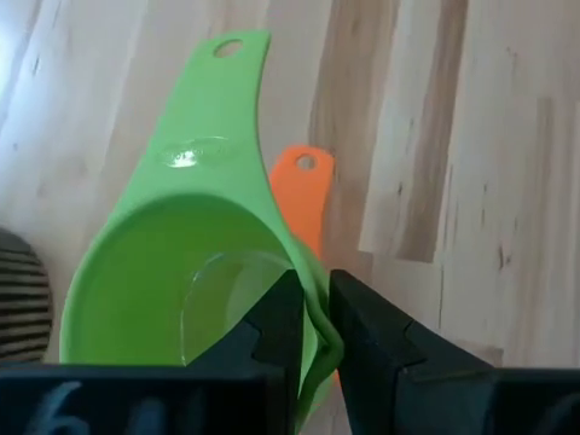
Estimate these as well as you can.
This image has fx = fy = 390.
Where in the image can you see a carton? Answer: I can't answer that: there isn't a carton in the photo.
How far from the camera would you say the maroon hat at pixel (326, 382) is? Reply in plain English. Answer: I'd need a view that shows the maroon hat, and this one doesn't.
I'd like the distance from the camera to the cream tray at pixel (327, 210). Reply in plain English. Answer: No cream tray in view, so I can't say.
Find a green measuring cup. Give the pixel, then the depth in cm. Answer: (186, 266), 13.7 cm
